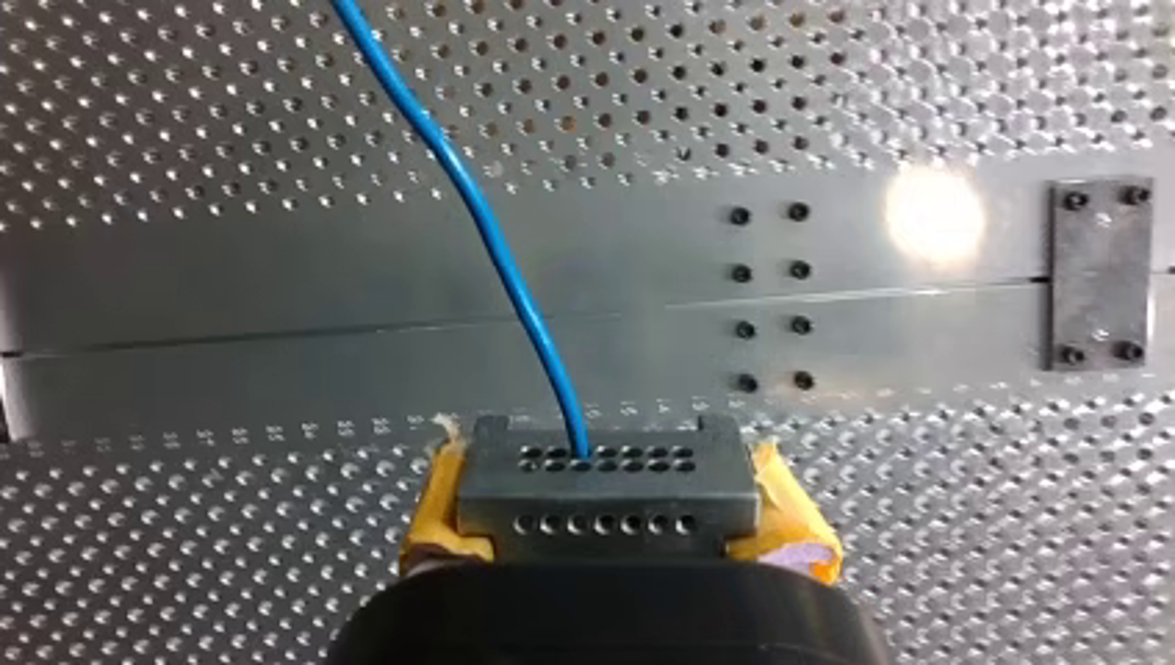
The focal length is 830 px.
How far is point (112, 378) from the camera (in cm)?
46.9
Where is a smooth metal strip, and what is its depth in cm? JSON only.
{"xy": [281, 295], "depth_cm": 45.7}
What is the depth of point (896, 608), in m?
0.481
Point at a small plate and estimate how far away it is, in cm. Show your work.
Pixel: (1101, 272)
Edge pixels: (1097, 370), (1100, 179)
Size in pixels = √((1100 - 1097)² + (370 - 179)²) = 191 px
Actual size ≈ 10.0 cm
Depth = focal length · actual size / size in pixels = 830 · 10.0 / 191 = 43.5 cm
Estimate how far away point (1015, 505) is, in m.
0.466
